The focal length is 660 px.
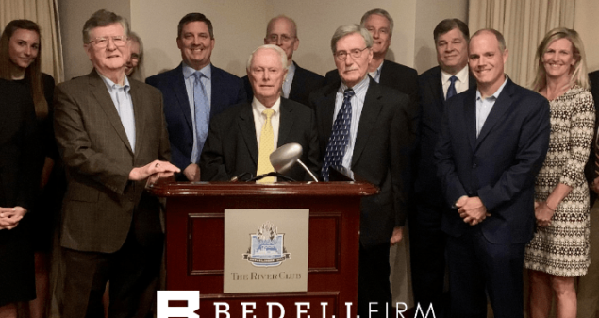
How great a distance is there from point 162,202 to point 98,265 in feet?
2.11

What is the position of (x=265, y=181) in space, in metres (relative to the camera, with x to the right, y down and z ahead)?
(-0.15, 0.10, 2.99)

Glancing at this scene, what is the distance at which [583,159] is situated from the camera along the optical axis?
11.5ft

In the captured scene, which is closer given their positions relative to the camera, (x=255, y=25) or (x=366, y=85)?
(x=366, y=85)

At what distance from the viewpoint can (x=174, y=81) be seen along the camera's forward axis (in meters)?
3.94

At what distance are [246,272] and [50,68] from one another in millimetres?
2938

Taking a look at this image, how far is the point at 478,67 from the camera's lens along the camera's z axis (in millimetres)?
3308

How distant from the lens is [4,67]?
374 centimetres

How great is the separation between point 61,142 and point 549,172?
2503 millimetres

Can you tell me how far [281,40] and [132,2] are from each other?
3.48 feet

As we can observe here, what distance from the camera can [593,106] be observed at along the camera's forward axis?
3.53 metres

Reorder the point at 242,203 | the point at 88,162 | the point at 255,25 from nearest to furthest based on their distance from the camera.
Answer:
the point at 242,203, the point at 88,162, the point at 255,25

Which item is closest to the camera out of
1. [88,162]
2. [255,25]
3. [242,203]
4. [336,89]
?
[242,203]

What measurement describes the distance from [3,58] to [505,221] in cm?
288

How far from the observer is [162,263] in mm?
4471

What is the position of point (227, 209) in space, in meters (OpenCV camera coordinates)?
(-0.26, 0.18, 2.36)

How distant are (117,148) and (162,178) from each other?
0.67 m

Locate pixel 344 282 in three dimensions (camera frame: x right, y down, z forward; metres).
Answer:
(0.17, 0.46, 2.48)

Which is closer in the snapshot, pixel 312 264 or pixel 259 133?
pixel 312 264

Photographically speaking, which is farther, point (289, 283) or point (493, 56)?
point (493, 56)

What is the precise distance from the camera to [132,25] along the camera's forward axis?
4.51 m

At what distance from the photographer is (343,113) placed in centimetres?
340

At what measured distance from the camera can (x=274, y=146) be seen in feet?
9.97
